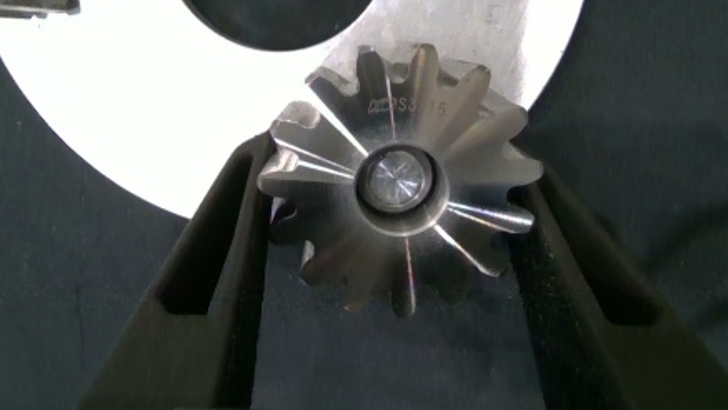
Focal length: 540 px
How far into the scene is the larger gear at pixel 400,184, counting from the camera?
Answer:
9.7 centimeters.
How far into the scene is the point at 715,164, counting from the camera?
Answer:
14.3 centimeters.
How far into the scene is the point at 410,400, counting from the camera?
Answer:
16.1 centimeters.
